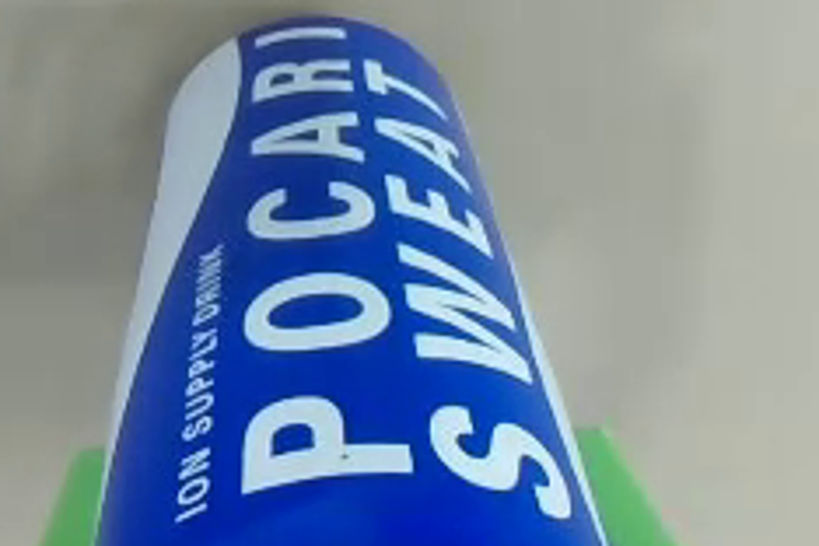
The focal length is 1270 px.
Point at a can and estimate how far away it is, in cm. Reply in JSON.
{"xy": [355, 351], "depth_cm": 11.5}
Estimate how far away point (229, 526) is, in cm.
9.9
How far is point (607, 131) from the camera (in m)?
0.22
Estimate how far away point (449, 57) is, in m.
0.21
